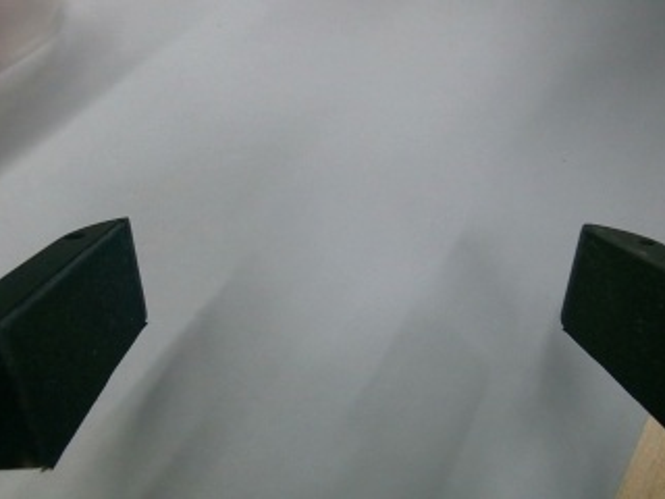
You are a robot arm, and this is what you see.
pixel (568, 221) camera range (centimeters): 13
pixel (262, 402) camera range (centimeters): 11
pixel (526, 356) camera range (centimeters): 12
